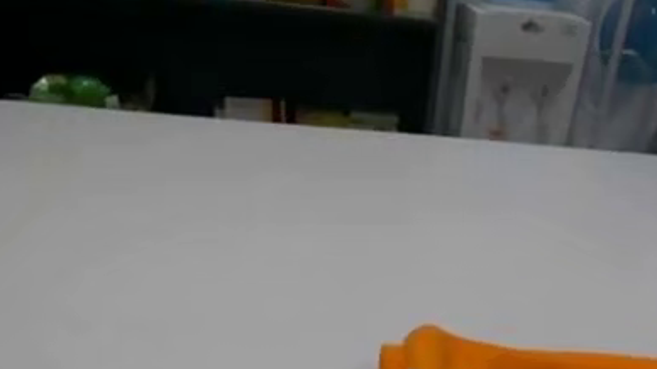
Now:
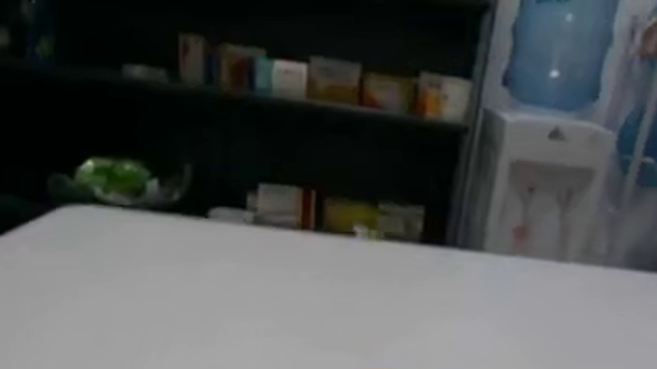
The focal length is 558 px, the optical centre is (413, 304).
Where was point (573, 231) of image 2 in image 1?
[551, 133]
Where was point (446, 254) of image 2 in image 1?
[385, 138]
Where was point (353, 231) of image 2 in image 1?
hidden
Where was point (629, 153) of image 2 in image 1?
[609, 45]
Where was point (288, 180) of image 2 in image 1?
[255, 92]
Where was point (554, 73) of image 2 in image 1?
out of view
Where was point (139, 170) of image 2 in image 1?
[98, 86]
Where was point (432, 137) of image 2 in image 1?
[402, 37]
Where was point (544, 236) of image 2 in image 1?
[521, 138]
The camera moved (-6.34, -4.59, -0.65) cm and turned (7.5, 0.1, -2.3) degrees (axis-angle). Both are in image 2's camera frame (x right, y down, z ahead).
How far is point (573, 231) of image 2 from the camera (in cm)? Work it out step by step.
Match in image 1: (551, 133)
Lens distortion: small
Without the rotation = (551, 133) rotated by (-7.5, -0.1, 2.3) degrees = (551, 216)
Shift in x = 551 - 573 = -22 px
Pixels from centre = 551 - 413 = 138 px
Depth = (focal length * move right - pixels from centre * move ahead) / shift = (558 * (-6.34) - 138 * (-0.65)) / (-22) = (-3537.72 - (-89.7)) / (-22) = -3448.02 / (-22) = 156.7 cm
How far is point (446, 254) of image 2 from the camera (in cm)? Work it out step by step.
Match in image 1: (385, 138)
Lens distortion: small
Without the rotation = (385, 138) rotated by (-7.5, -0.1, 2.3) degrees = (390, 214)
Shift in x = 390 - 446 = -56 px
Pixels from centre = 390 - 413 = -23 px
Depth = (focal length * move right - pixels from centre * move ahead) / shift = (558 * (-6.34) - (-23) * (-0.65)) / (-56) = (-3537.72 - 14.95) / (-56) = -3552.67 / (-56) = 63.4 cm
